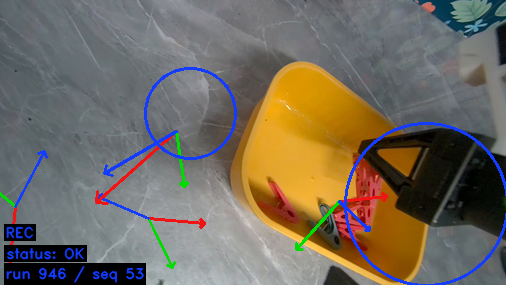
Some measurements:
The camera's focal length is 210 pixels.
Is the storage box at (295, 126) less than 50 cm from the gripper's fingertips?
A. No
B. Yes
B. Yes
